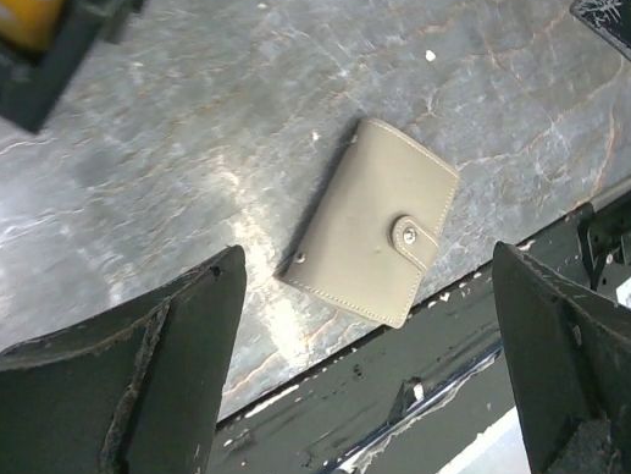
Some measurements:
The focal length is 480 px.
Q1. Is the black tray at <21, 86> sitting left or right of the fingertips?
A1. Left

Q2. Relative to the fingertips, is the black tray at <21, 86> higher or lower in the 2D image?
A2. Higher

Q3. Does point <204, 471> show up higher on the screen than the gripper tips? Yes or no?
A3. No

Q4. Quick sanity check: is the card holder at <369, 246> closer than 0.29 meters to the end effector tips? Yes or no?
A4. Yes

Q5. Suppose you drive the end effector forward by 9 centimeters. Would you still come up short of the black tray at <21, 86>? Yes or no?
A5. No

